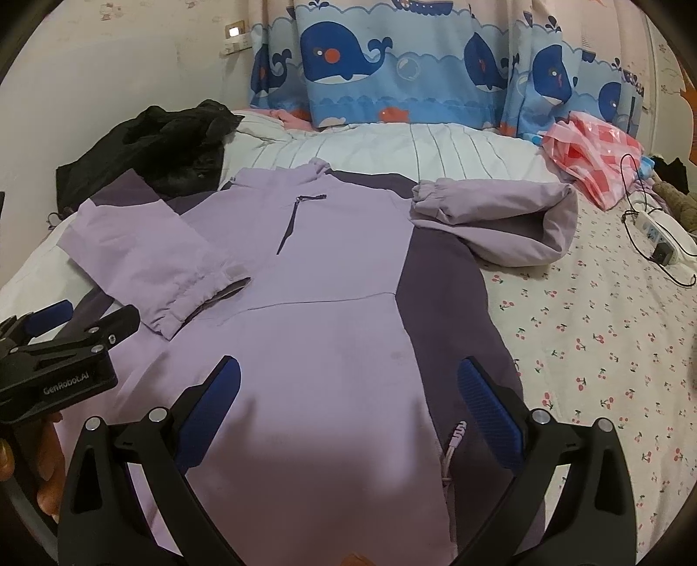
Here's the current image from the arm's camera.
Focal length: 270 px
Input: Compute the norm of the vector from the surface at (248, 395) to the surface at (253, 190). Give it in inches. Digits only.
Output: 15.6
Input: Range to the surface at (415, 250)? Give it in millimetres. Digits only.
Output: 287
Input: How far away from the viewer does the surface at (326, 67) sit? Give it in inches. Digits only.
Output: 25.8
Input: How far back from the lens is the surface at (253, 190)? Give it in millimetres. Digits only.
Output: 463
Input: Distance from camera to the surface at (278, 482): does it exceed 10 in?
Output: nope
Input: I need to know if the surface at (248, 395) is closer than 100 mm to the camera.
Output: nope
